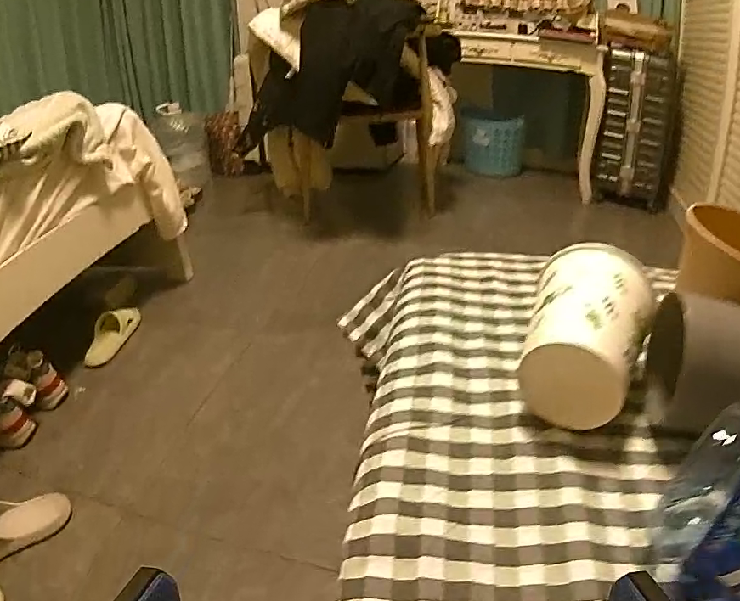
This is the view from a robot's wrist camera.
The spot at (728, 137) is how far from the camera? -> 149 centimetres
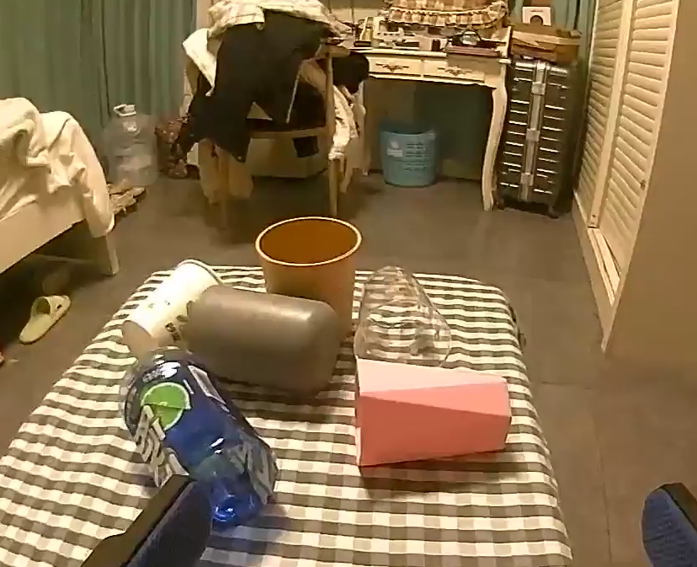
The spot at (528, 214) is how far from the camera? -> 230 centimetres
